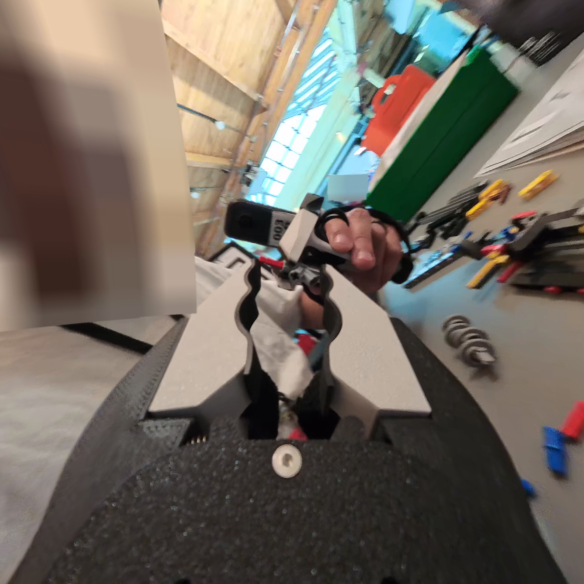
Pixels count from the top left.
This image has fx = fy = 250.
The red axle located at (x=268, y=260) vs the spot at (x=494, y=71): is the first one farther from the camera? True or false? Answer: False.
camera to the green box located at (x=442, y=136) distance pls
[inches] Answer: 17.5 inches.
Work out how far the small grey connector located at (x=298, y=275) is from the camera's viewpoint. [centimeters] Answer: 14.0 centimeters.
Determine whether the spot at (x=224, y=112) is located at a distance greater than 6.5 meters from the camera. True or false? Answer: False.
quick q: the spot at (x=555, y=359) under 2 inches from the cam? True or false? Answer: False.
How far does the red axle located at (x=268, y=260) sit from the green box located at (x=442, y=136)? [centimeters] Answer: 49.3 centimeters.
